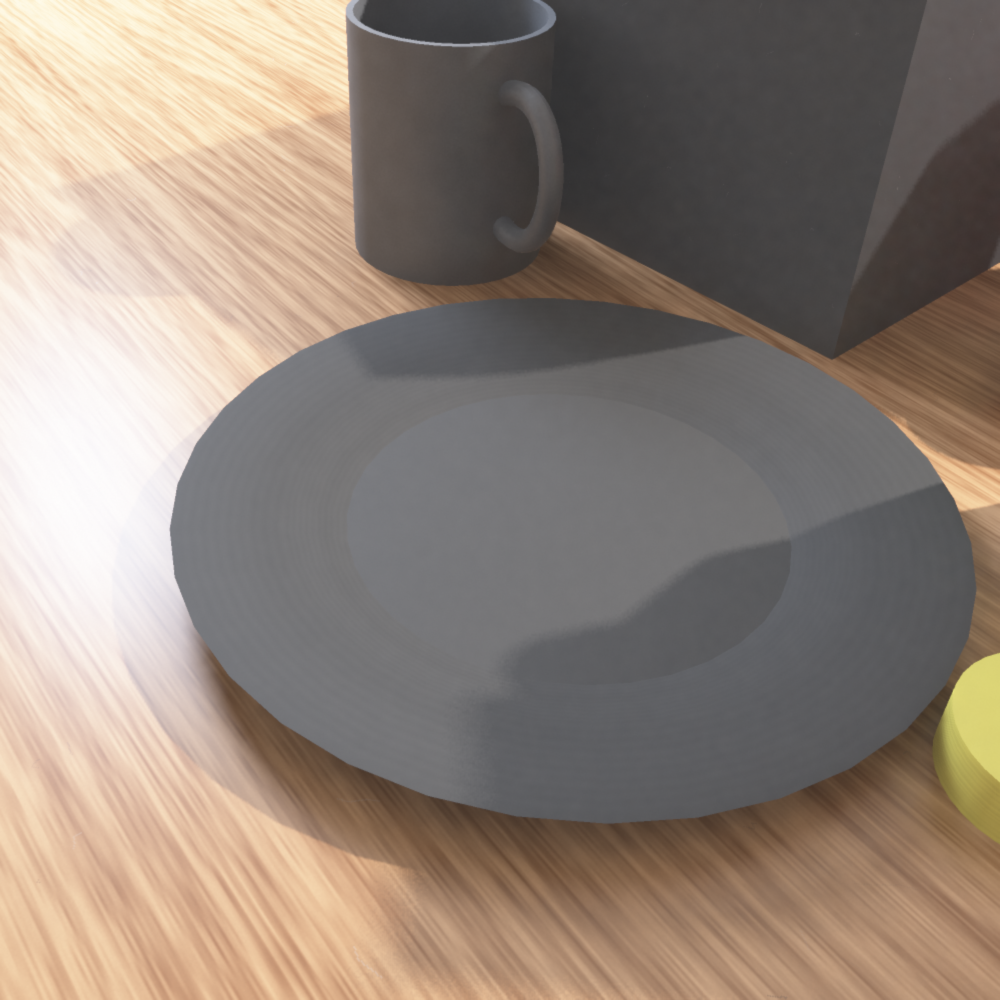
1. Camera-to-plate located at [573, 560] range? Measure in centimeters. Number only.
36.4
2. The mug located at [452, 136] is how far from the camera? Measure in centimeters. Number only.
46.4
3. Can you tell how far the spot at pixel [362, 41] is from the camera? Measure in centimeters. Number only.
45.7
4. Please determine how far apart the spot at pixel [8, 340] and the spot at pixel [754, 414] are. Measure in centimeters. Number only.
29.4
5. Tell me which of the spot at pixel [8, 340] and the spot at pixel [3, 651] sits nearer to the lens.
spot at pixel [3, 651]
